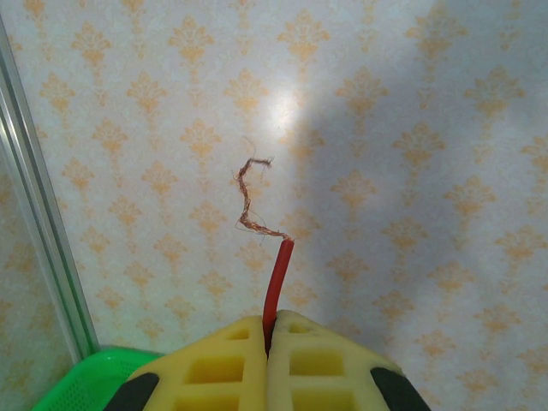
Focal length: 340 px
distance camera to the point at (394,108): 39.8 cm
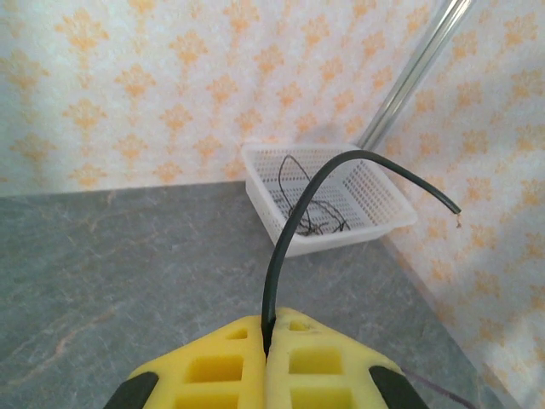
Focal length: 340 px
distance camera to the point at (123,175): 62.4 cm
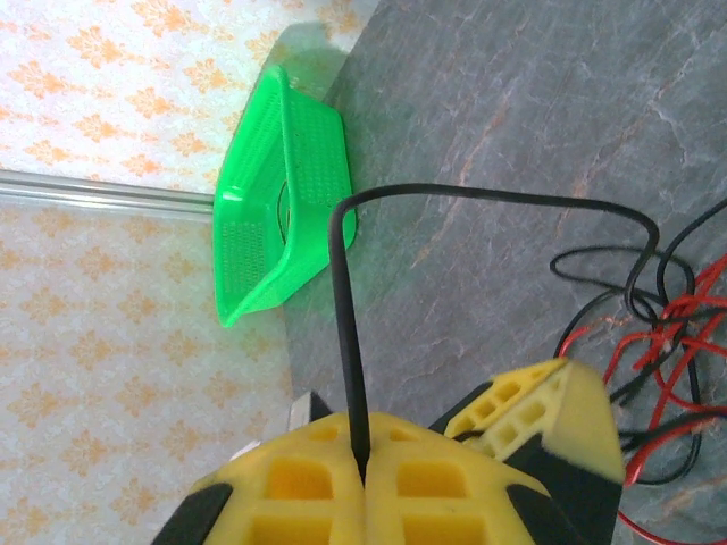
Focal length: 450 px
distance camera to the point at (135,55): 53.0 cm
